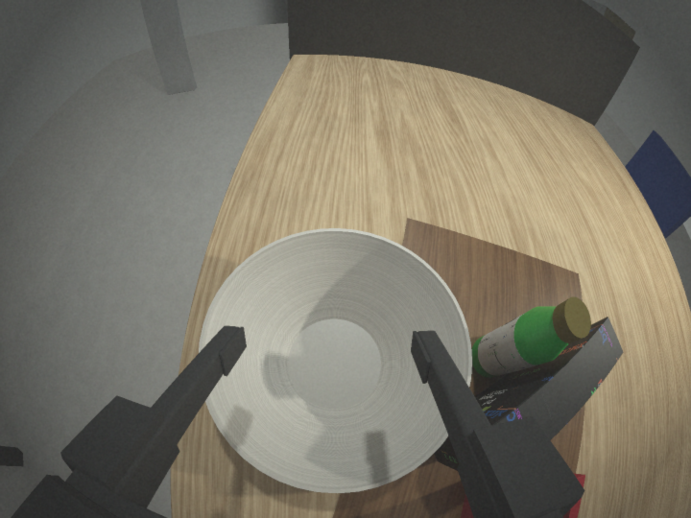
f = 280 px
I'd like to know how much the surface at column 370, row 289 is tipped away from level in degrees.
51
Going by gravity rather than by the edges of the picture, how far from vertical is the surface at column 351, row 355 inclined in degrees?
90
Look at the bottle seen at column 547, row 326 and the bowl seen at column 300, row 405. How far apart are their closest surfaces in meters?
0.04
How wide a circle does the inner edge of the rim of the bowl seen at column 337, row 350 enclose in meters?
0.19
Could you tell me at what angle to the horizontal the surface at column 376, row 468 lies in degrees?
53
